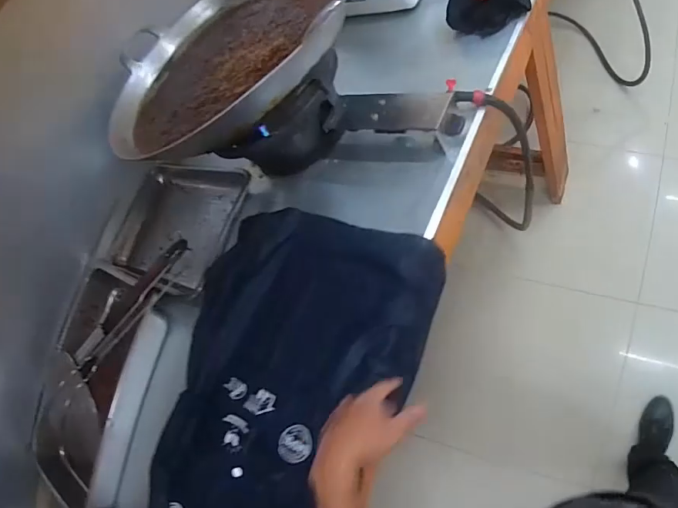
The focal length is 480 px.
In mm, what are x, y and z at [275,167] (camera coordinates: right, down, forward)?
(-143, -182, 1008)

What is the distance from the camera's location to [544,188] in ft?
5.057

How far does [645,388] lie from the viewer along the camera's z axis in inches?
45.78

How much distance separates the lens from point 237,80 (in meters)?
0.766

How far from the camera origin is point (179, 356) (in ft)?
3.010

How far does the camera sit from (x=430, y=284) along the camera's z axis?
2.377ft

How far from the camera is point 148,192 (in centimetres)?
119.6

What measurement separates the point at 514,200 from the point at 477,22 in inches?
37.02

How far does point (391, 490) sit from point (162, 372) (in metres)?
0.848

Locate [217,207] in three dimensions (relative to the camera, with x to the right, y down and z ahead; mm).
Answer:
(-304, -112, 1133)

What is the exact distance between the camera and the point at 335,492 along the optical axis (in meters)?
0.412

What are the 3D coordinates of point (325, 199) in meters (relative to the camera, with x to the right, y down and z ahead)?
(-0.028, -0.103, 0.904)

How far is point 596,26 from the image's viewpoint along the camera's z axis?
76.54 inches

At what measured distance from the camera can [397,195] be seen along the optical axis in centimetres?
81.0
